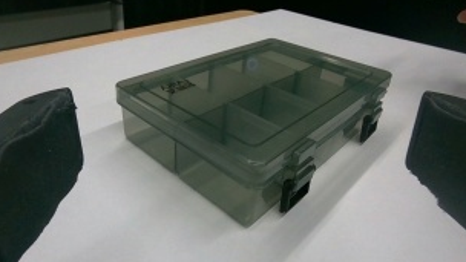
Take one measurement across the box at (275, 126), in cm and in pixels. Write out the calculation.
True size ≈ 18.9 cm
Edge pixels: (156, 160), (383, 97)
Apparent size = sqrt((383 - 156)^2 + (160 - 97)^2) = 236 px
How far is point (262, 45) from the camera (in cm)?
35.4
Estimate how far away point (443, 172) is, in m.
0.08
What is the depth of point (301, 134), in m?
0.20
